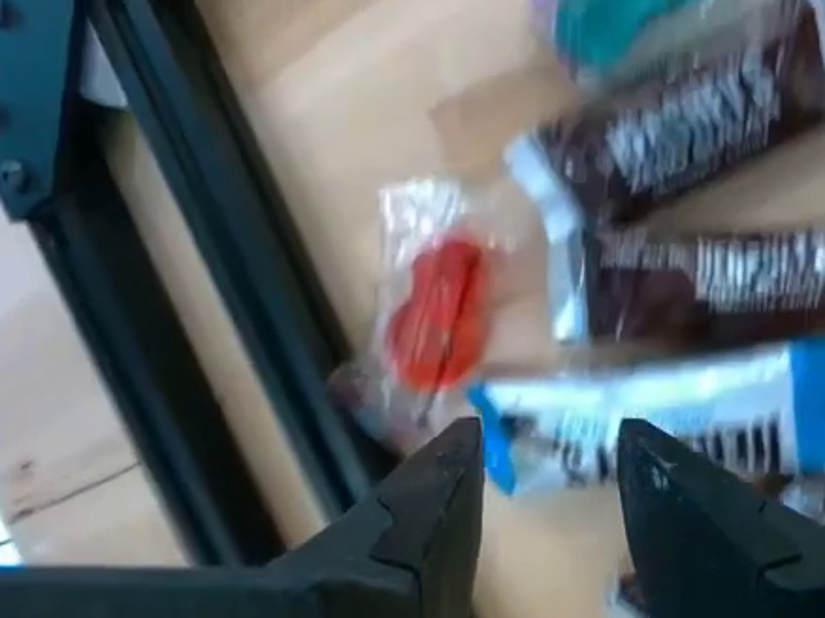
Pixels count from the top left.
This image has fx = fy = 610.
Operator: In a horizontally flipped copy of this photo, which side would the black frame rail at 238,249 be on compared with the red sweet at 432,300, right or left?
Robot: right
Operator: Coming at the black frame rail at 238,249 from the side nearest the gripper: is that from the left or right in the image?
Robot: right
